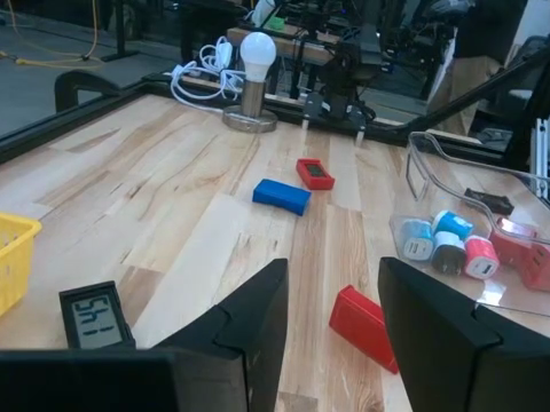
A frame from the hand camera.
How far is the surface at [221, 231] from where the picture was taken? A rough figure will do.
About 38 centimeters from the camera.
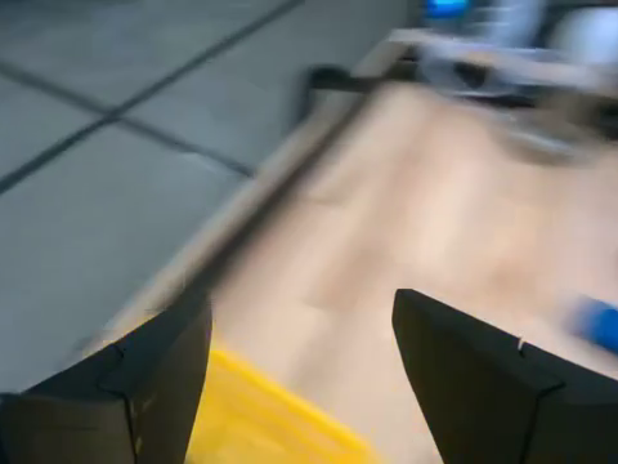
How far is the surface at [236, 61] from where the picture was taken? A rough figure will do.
About 258 centimeters from the camera.
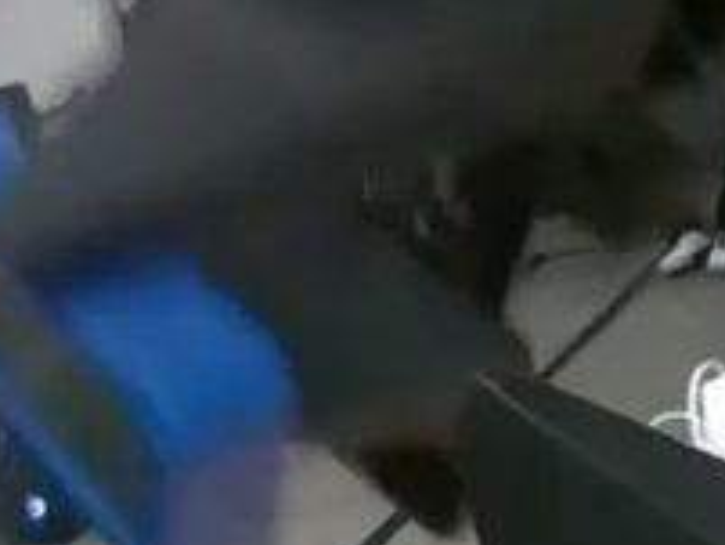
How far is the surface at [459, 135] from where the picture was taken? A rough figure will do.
About 14 centimeters from the camera.
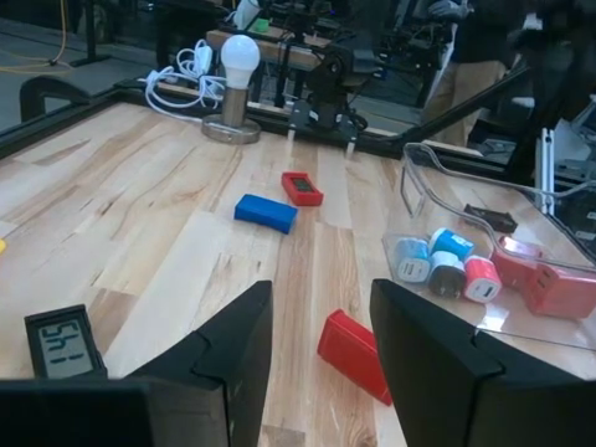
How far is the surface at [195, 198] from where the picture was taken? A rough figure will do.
About 46 centimeters from the camera.
